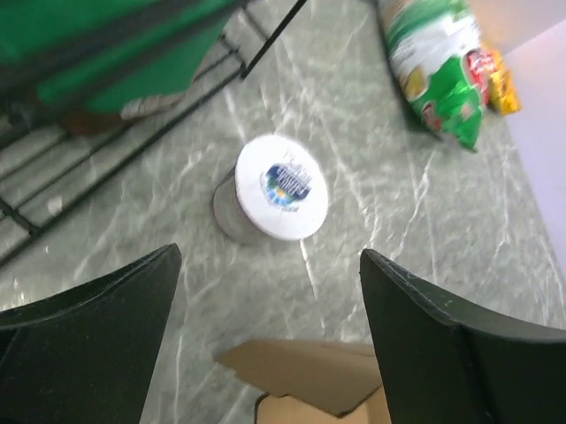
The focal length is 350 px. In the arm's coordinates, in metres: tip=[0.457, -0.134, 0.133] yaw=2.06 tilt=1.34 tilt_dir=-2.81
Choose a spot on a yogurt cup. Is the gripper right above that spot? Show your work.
Yogurt cup: at (271, 196)
Spot straight below the gripper: (181, 294)
Error right in the picture: about 0.029 m
Error up in the picture: about 0.055 m
Picture right, in the arm's axes = (cos(yaw), sin(yaw)) = (cos(2.06), sin(2.06)) = (-0.470, 0.883)
Picture up, in the arm's axes = (-sin(yaw), cos(yaw)) = (-0.883, -0.470)
Move = error right * picture right + error up * picture up = 0.029 * (-0.470, 0.883) + 0.055 * (-0.883, -0.470) = (-0.062, 0.000) m
New position = tip + move = (0.457, -0.134) + (-0.062, 0.000) = (0.395, -0.134) m
Length of the move = sqrt((-0.062)^2 + 0.000^2) = 0.062 m
Lined up (within 0.02 m)? 0.062 >= 0.02, so no
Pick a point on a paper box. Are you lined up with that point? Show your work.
Paper box: at (313, 382)
Spot straight below the gripper: (181, 294)
Error right in the picture: about 0.046 m
Error up in the picture: about -0.052 m
Picture right, in the arm's axes = (cos(yaw), sin(yaw)) = (cos(2.06), sin(2.06)) = (-0.470, 0.883)
Picture up, in the arm's axes = (-sin(yaw), cos(yaw)) = (-0.883, -0.470)
Move = error right * picture right + error up * picture up = 0.046 * (-0.470, 0.883) + (-0.052) * (-0.883, -0.470) = (0.024, 0.065) m
New position = tip + move = (0.457, -0.134) + (0.024, 0.065) = (0.481, -0.069) m
Length of the move = sqrt(0.024^2 + 0.065^2) = 0.069 m
Lined up (within 0.02 m)? 0.069 >= 0.02, so no
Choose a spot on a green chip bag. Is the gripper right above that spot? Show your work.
Green chip bag: at (433, 37)
Spot straight below the gripper: (181, 294)
Error right in the picture: about 0.229 m
Error up in the picture: about 0.314 m
Picture right, in the arm's axes = (cos(yaw), sin(yaw)) = (cos(2.06), sin(2.06)) = (-0.470, 0.883)
Picture up, in the arm's axes = (-sin(yaw), cos(yaw)) = (-0.883, -0.470)
Move = error right * picture right + error up * picture up = 0.229 * (-0.470, 0.883) + 0.314 * (-0.883, -0.470) = (-0.385, 0.055) m
New position = tip + move = (0.457, -0.134) + (-0.385, 0.055) = (0.072, -0.079) m
Length of the move = sqrt((-0.385)^2 + 0.055^2) = 0.389 m
Lined up (within 0.02 m)? 0.389 >= 0.02, so no
